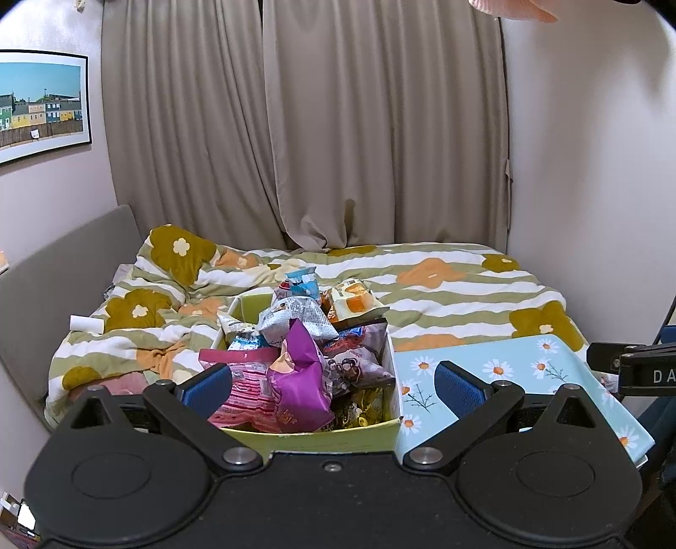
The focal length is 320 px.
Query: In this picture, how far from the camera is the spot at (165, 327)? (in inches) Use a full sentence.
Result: From the viewpoint of this photo, the spot at (165, 327) is 36.5 inches away.
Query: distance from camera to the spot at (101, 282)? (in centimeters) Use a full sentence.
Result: The camera is separated from the spot at (101, 282) by 113.7 centimeters.
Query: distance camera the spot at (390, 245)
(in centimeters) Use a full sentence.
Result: The camera is separated from the spot at (390, 245) by 155.9 centimeters.
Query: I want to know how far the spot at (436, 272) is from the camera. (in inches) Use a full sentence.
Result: The range from the camera to the spot at (436, 272) is 48.4 inches.
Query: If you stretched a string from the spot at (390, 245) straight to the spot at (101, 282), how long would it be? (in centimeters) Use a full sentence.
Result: As the crow flies, the spot at (390, 245) to the spot at (101, 282) is 141.3 centimeters.
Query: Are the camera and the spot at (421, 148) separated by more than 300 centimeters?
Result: No
